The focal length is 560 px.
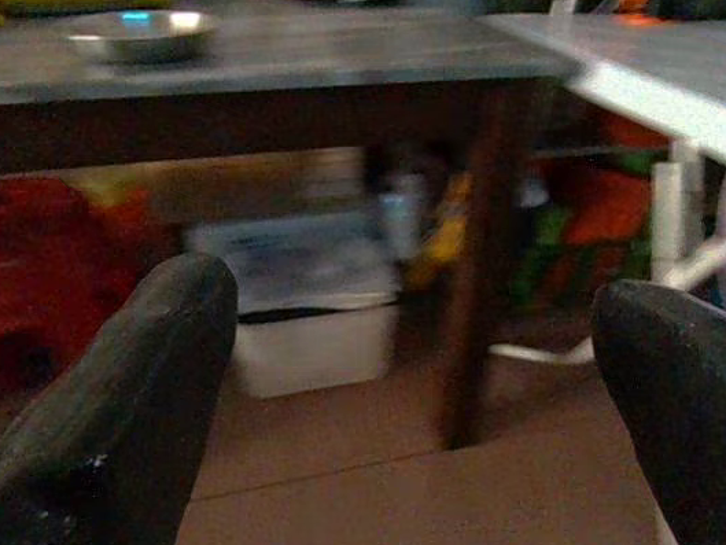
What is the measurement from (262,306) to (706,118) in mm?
694

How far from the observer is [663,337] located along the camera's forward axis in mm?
80

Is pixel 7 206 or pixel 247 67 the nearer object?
pixel 247 67

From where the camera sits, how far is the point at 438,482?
96.1cm

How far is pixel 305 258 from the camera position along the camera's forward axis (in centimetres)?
105.5

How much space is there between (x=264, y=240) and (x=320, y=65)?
0.583 m

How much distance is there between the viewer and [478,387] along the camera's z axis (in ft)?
3.045

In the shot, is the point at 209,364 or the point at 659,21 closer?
the point at 209,364

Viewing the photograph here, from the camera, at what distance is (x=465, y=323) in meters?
0.843

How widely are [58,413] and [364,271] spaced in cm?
96.3

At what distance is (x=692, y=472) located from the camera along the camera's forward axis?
73mm

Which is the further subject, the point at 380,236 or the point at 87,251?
the point at 380,236

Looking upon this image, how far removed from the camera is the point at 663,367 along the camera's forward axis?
0.080 m

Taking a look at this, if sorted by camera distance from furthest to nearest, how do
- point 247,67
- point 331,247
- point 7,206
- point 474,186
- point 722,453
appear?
point 331,247
point 7,206
point 474,186
point 247,67
point 722,453

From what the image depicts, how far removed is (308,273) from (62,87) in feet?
1.855

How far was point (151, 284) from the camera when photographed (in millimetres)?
86

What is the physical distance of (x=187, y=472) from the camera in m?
0.079

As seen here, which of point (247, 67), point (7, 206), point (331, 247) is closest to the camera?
point (247, 67)

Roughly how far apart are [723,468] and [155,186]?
1090 mm

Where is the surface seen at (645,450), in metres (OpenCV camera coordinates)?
(0.043, 0.027, 0.084)

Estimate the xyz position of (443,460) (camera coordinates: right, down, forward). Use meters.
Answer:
(0.146, 0.335, 0.996)

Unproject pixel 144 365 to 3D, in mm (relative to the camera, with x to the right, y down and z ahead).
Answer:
(-26, 11, 68)
